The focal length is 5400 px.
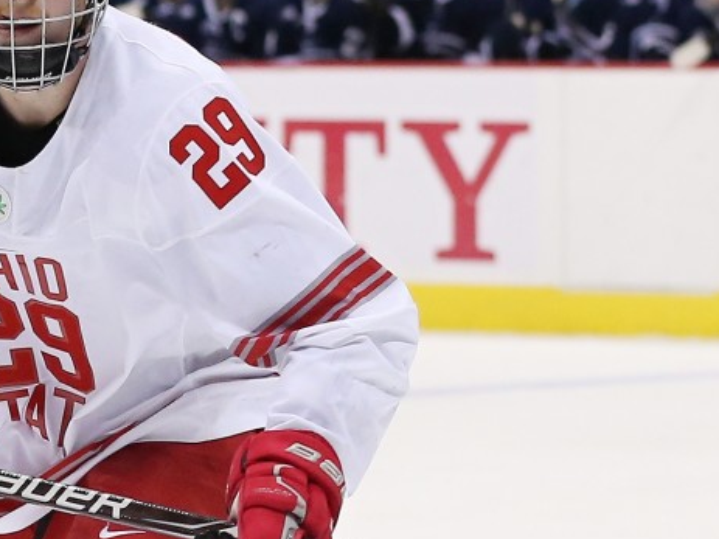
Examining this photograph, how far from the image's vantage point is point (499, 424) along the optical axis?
12525 millimetres

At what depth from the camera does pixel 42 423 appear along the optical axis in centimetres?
485

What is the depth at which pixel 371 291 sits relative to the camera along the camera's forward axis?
183 inches

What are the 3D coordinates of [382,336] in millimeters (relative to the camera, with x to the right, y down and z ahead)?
(20, 57, 4602)

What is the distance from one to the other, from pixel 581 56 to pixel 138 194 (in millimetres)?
14036

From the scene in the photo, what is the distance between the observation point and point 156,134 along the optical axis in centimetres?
458

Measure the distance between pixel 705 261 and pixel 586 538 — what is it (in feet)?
21.1

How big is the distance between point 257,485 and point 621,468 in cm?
698

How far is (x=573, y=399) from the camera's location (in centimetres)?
1341

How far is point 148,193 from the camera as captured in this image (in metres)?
4.54

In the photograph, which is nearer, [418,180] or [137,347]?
[137,347]

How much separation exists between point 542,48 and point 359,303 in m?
13.8

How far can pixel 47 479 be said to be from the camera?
4.81 meters

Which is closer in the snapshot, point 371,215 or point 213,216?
point 213,216

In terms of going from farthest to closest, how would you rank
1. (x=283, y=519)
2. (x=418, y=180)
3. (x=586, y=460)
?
(x=418, y=180), (x=586, y=460), (x=283, y=519)

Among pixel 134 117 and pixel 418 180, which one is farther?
pixel 418 180

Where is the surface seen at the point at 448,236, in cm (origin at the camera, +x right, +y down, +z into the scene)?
(27, -10, 1649)

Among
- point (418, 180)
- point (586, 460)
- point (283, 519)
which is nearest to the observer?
point (283, 519)

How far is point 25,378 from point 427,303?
38.7ft

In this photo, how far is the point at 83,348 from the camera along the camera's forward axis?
4.71 metres

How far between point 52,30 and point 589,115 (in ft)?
38.4

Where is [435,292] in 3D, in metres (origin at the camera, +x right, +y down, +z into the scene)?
(0.23, 0.07, 16.58)

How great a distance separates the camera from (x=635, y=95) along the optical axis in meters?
16.1
